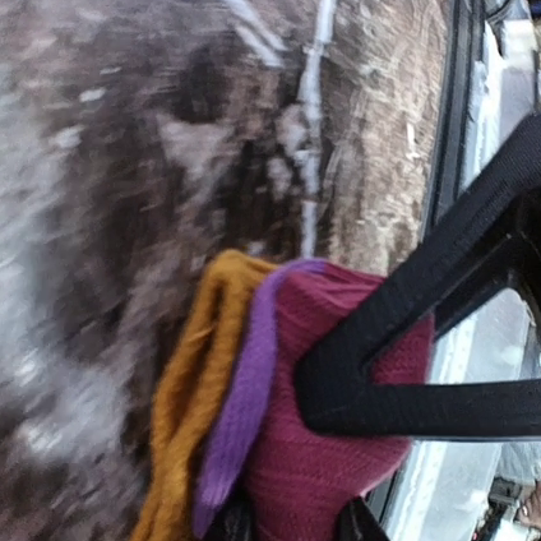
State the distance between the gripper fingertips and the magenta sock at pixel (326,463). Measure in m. around 0.019 meters
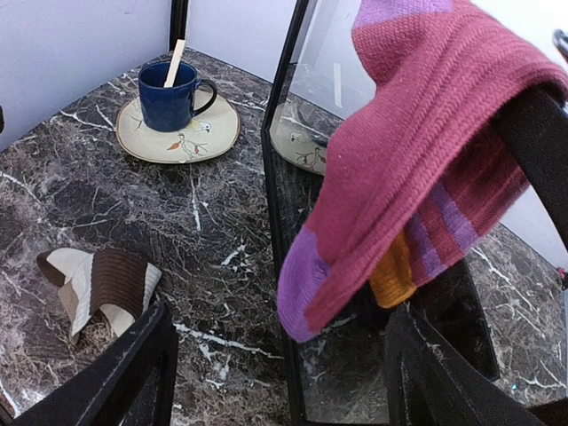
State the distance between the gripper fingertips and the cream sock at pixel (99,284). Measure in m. around 0.231 meters
